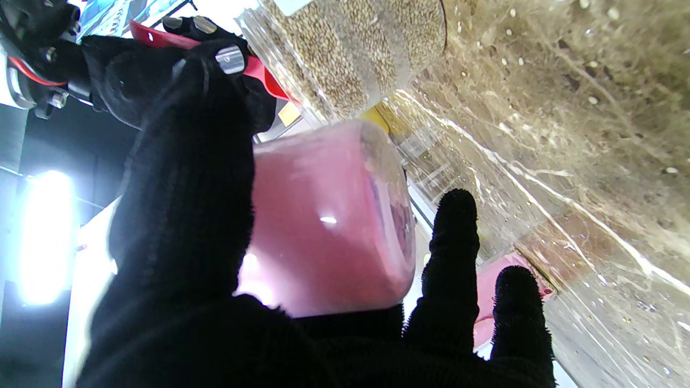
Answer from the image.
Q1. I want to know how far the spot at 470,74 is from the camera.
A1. 16.3 centimeters.

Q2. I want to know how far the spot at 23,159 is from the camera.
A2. 207.1 centimeters.

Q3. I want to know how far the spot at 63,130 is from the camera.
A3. 241.8 centimeters.

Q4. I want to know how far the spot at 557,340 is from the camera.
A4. 36.2 centimeters.

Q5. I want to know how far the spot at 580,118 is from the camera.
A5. 11.3 centimeters.

